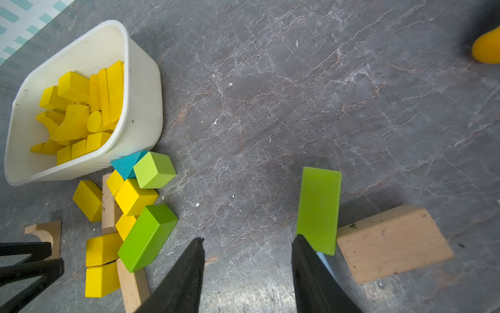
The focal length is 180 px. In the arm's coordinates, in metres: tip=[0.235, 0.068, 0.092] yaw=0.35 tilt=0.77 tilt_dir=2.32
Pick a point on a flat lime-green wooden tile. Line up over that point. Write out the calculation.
Flat lime-green wooden tile: at (319, 209)
Going straight down, the gripper lands at: (276, 226)
Offset right in the image ≈ 0.039 m
Offset up in the image ≈ 0.018 m
Image right, in the arm's axes = (cos(yaw), sin(yaw)) = (cos(0.35), sin(0.35)) = (0.939, 0.343)
Image up, in the arm's axes = (-sin(yaw), cos(yaw)) = (-0.343, 0.939)
Move = offset right × image right + offset up × image up = 0.039 × (0.939, 0.343) + 0.018 × (-0.343, 0.939) = (0.030, 0.030) m
Goal = tip + move = (0.235, 0.068) + (0.030, 0.030) = (0.265, 0.098) m
Length of the move = √(0.030² + 0.030²) = 0.042 m
Already lined up (within 0.02 m)? 0.042 ≥ 0.02, so no
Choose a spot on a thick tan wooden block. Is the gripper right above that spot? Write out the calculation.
Thick tan wooden block: at (392, 244)
Going straight down, the gripper lands at: (276, 226)
Offset right in the image ≈ 0.083 m
Offset up in the image ≈ -0.002 m
Image right, in the arm's axes = (cos(yaw), sin(yaw)) = (cos(0.35), sin(0.35)) = (0.939, 0.343)
Image up, in the arm's axes = (-sin(yaw), cos(yaw)) = (-0.343, 0.939)
Move = offset right × image right + offset up × image up = 0.083 × (0.939, 0.343) + (-0.002) × (-0.343, 0.939) = (0.079, 0.027) m
Goal = tip + move = (0.235, 0.068) + (0.079, 0.027) = (0.314, 0.095) m
Length of the move = √(0.079² + 0.027²) = 0.083 m
Lined up (within 0.02 m)? 0.083 ≥ 0.02, so no
